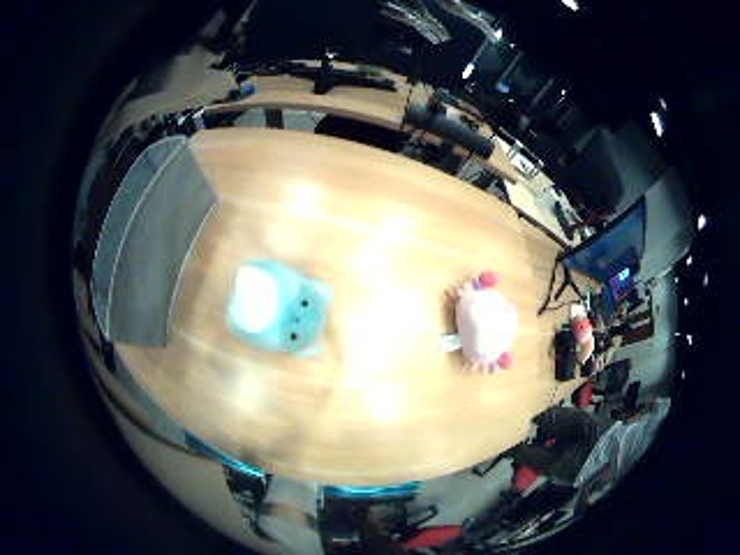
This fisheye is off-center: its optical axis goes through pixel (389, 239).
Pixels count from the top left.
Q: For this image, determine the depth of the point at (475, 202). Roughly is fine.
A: 0.46 metres
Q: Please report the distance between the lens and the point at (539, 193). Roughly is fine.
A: 0.76 metres
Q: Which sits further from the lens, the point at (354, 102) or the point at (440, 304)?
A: the point at (354, 102)
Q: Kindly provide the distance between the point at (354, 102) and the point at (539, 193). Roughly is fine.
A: 1.07 metres
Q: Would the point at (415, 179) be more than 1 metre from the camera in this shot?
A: no
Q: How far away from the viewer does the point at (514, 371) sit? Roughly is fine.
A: 0.28 metres
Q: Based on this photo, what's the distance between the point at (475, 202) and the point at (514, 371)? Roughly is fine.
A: 0.45 metres
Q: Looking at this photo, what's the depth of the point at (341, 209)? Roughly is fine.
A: 0.33 metres
